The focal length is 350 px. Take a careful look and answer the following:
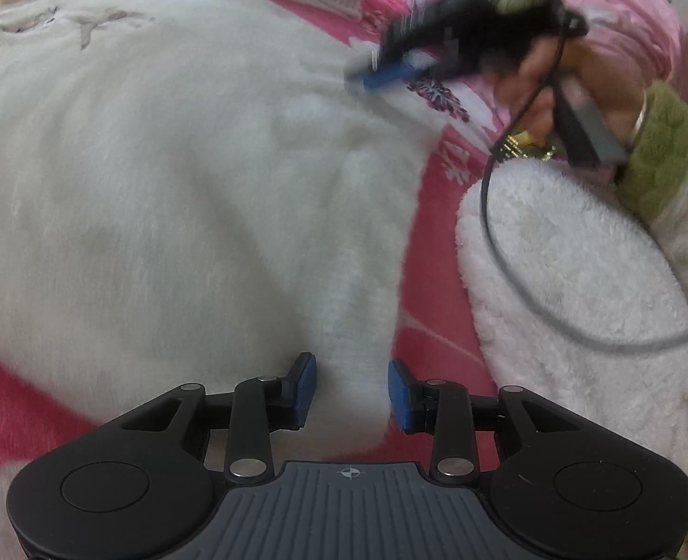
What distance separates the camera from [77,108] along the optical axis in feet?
0.500

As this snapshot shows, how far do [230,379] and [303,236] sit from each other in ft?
0.281

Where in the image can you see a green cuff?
(654, 158)

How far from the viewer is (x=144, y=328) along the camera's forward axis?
126 millimetres

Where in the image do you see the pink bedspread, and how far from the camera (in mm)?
(425, 313), 214 mm

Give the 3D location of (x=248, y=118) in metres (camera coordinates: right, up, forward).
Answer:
(-0.064, 0.107, 0.211)

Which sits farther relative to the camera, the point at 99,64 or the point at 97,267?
the point at 99,64

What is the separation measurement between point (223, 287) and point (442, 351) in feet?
0.441

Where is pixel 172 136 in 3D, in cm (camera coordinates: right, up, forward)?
(-10.0, 8.3, 17.5)

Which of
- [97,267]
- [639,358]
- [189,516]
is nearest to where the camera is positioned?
[189,516]

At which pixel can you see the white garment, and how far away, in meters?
(163, 200), 0.155 meters

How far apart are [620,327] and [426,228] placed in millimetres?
154

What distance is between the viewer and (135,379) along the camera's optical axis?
116 mm

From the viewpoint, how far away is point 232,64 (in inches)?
9.29

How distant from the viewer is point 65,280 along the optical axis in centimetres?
11.6

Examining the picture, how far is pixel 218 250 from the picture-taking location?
158 mm

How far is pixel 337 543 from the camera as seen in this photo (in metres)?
0.044

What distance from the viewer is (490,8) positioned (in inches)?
6.57

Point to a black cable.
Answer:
[497,256]

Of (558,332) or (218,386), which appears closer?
(218,386)

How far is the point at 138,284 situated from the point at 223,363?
0.050 m
